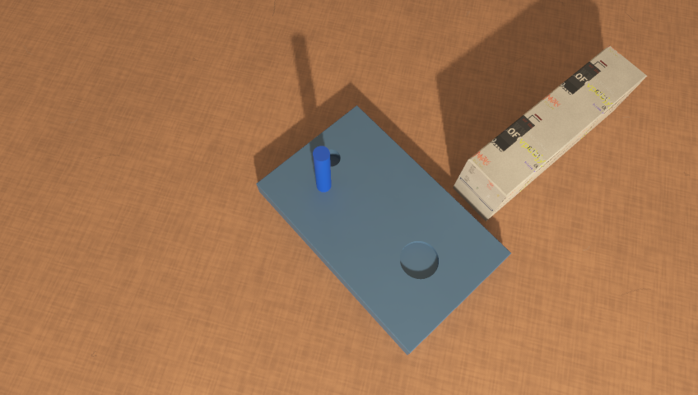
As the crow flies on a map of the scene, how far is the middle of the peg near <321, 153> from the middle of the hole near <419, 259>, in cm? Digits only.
7.6
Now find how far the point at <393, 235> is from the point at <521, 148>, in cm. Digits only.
9.3
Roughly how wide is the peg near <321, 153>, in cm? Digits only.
1.0
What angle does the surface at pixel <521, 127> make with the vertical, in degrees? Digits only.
90
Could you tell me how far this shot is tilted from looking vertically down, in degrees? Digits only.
21
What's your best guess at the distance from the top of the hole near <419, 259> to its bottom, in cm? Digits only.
0.3
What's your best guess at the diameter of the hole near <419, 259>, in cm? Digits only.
2.4
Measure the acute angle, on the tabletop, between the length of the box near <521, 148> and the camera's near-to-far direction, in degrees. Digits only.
48
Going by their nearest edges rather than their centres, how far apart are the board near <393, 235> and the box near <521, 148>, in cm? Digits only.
0.9
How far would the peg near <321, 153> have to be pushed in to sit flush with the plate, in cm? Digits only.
4.6
